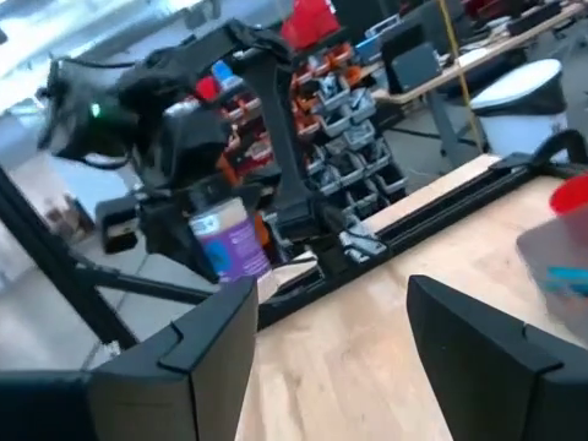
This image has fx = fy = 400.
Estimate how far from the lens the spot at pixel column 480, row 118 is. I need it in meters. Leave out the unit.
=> 2.076
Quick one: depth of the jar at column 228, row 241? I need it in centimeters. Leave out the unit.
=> 33.2
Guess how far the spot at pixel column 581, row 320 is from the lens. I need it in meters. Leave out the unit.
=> 0.350
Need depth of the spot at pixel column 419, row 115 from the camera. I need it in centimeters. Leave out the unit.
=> 465.5
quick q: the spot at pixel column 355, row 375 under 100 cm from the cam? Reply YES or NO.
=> YES.
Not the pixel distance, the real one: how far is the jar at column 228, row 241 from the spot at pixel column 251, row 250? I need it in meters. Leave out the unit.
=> 0.023
